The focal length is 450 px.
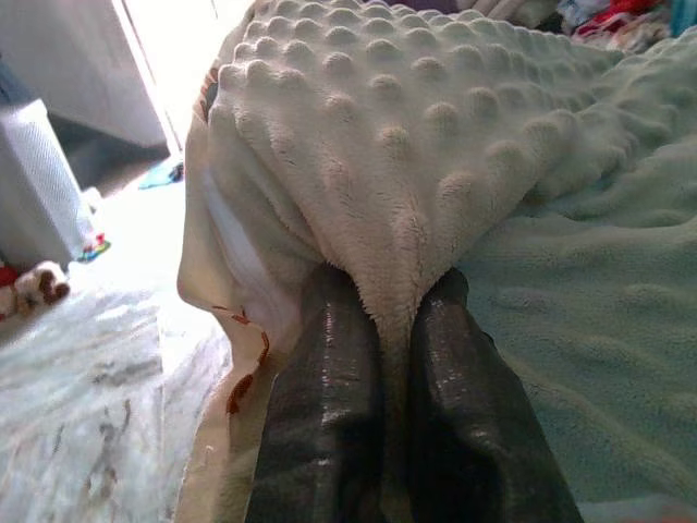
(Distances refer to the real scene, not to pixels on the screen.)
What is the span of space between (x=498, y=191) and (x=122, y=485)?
3.212 ft

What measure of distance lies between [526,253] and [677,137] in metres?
0.080

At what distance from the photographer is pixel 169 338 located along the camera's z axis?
1169 mm

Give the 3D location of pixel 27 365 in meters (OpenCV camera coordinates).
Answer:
(-0.869, 0.268, 1.175)

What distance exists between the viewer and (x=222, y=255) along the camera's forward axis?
0.403 feet

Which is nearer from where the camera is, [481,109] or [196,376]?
[481,109]

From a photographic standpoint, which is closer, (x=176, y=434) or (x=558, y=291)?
(x=558, y=291)

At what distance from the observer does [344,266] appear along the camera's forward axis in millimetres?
79

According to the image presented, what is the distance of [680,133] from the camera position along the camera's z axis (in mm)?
140

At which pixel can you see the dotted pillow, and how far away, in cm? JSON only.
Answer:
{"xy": [437, 119], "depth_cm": 9.9}

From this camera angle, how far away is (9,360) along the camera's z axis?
3.977 ft

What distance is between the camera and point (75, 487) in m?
0.848

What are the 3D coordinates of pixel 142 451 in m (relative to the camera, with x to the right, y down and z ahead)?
(-0.426, 0.376, 0.888)

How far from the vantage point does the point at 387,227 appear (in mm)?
80

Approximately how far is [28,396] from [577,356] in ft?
4.354

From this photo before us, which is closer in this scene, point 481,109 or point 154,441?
point 481,109

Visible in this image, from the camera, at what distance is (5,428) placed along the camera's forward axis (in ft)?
3.282

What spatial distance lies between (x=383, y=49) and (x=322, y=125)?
0.040m
